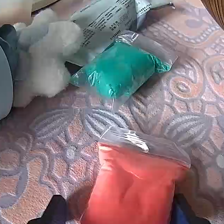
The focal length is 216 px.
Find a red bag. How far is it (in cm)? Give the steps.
Position in the image: (130, 204)
Edges: (92, 187), (171, 209)
Span in the image = sqrt((171 - 92)^2 + (209 - 187)^2) = 82 px
True span ≈ 4.2 cm
Distance from the camera = focal length * true span / span in the image = 216 * 4.2 / 82 = 11.1 cm
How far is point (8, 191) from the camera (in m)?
0.13
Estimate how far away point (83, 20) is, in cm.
17.6
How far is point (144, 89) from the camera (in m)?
0.16
